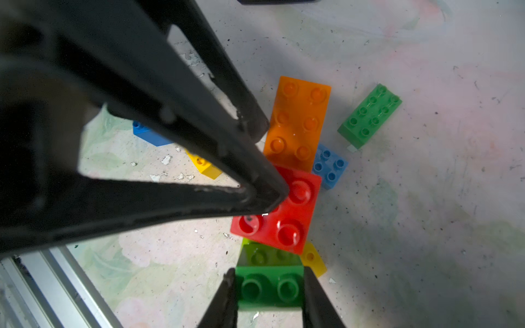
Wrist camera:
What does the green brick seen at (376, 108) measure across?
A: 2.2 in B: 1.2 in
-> B
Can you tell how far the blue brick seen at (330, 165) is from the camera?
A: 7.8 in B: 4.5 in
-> A
